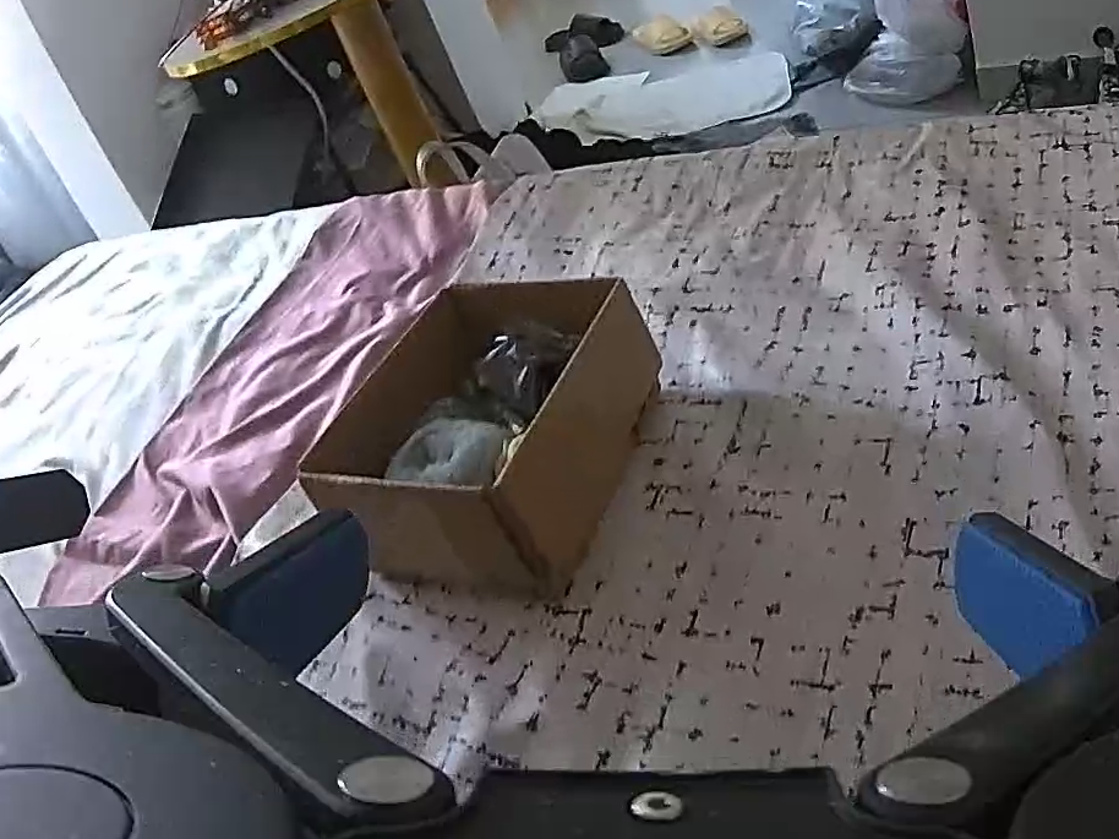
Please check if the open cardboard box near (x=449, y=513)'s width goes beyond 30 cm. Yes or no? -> no
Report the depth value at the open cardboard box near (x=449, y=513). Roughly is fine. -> ~46 cm
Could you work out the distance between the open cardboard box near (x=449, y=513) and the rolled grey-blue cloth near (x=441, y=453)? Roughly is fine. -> ~8 cm
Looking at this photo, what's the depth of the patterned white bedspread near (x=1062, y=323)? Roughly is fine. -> ~55 cm
